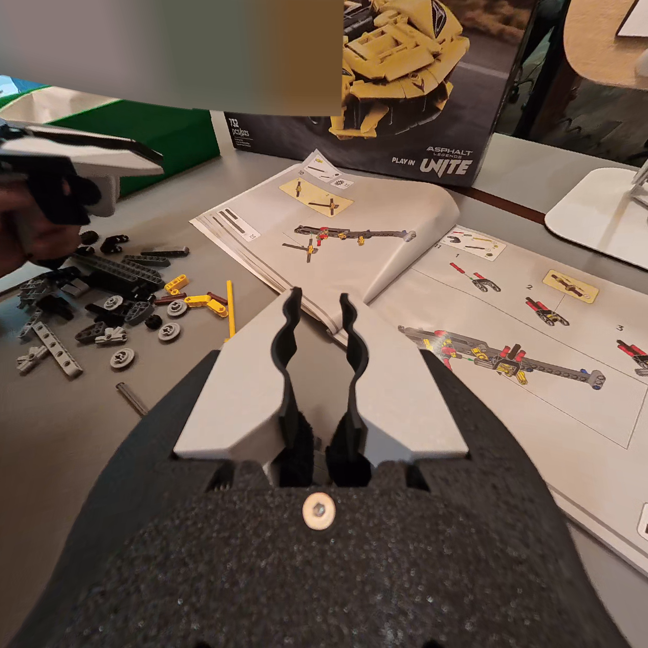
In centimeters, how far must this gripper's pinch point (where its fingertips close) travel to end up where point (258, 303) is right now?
12.1

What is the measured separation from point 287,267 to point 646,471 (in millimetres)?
285

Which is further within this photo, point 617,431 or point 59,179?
point 59,179

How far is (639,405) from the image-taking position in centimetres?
17.1

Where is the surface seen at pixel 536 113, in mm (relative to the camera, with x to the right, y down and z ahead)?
(902, -892, 1154)

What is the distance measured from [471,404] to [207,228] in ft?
1.147

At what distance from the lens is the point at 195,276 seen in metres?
0.287

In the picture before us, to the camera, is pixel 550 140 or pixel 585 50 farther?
pixel 550 140

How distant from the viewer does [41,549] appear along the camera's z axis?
0.158m

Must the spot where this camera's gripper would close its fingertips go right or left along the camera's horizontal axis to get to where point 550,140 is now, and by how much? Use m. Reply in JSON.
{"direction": "right", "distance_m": 1.433}

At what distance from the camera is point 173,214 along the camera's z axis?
36.3cm

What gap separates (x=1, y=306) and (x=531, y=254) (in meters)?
0.536

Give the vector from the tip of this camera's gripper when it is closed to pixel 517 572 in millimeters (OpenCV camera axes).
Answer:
(31, 54, -110)

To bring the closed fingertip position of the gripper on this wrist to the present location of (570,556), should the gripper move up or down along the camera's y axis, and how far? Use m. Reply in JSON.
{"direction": "down", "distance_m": 0.055}

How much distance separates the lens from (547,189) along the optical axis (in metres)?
0.319

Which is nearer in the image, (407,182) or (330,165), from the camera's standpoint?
(407,182)

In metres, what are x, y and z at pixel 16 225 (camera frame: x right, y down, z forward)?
(-0.279, -0.089, 0.247)

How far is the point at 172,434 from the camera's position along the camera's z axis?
0.220 feet

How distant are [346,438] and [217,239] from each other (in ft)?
0.878

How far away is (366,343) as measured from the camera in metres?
0.097

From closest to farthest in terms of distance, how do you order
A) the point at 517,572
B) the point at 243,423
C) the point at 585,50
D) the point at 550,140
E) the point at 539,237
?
1. the point at 517,572
2. the point at 243,423
3. the point at 585,50
4. the point at 539,237
5. the point at 550,140

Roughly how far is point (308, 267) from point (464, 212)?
0.194 m

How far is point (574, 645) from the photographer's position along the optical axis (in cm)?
3.6

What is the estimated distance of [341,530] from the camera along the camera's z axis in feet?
0.155

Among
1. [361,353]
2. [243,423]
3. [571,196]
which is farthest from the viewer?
[571,196]

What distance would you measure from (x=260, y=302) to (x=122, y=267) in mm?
169

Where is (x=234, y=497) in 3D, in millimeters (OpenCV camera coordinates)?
(-17, 33, 52)
